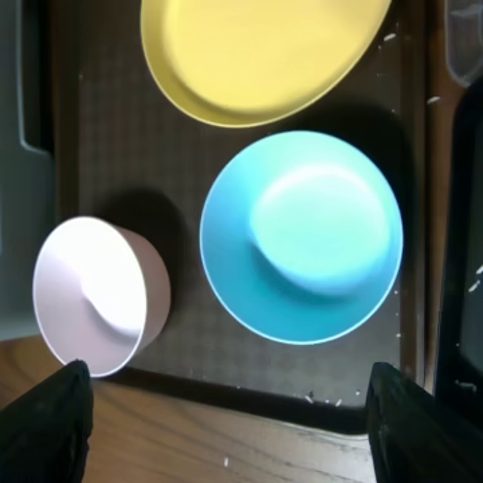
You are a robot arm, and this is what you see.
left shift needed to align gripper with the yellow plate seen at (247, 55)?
no

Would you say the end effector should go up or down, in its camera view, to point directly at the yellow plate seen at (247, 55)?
up

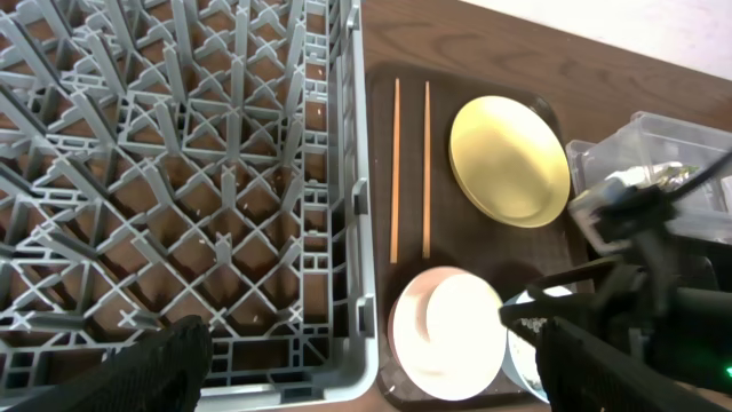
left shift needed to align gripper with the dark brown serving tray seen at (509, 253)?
no

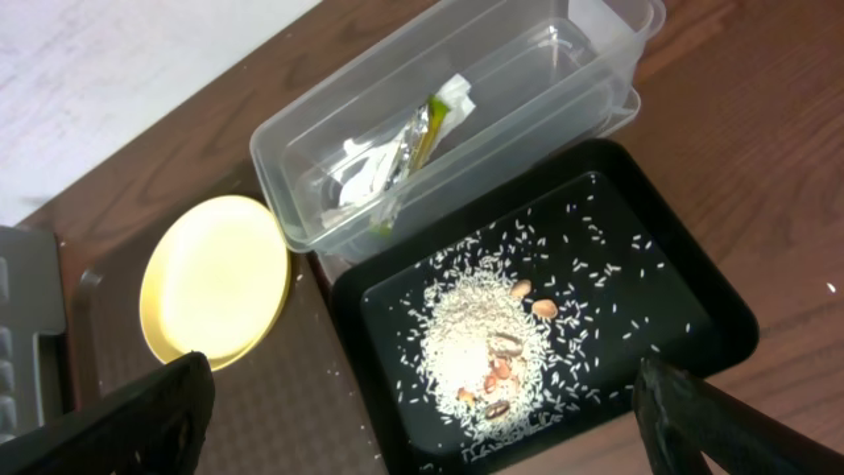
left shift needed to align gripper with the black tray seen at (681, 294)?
no

